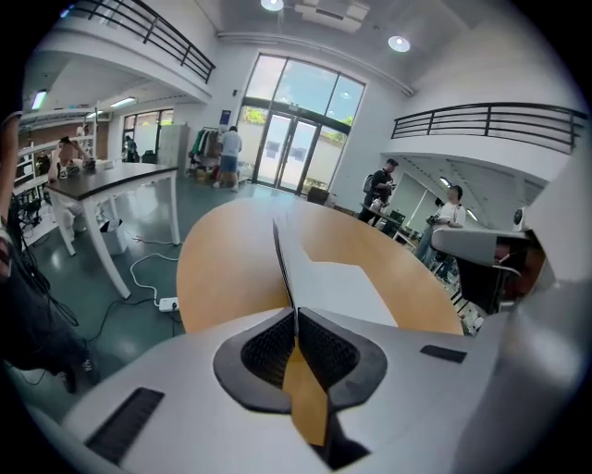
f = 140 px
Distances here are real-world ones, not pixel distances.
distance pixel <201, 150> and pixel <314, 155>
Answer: About 313.5cm.
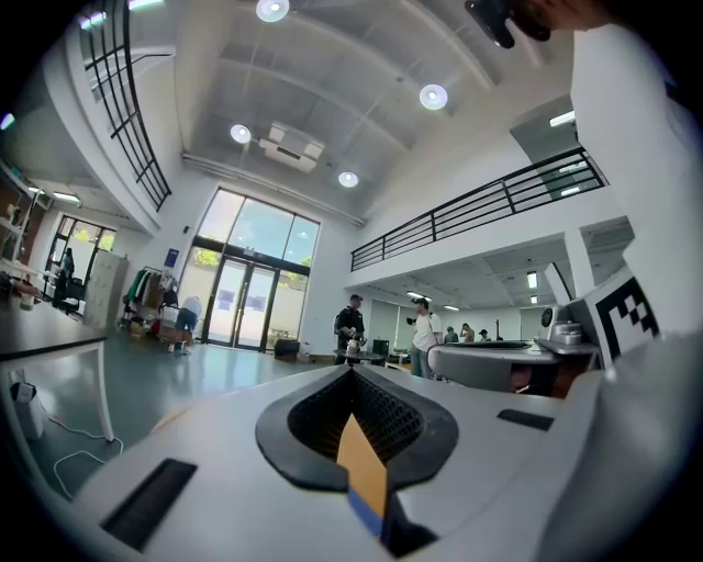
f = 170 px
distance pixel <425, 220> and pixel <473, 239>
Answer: About 122.6cm.
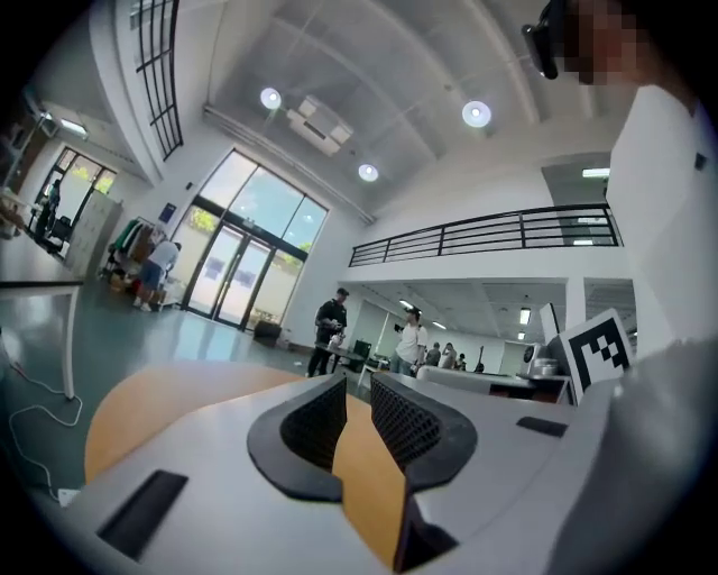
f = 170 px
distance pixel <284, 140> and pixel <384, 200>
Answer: About 323.0cm.
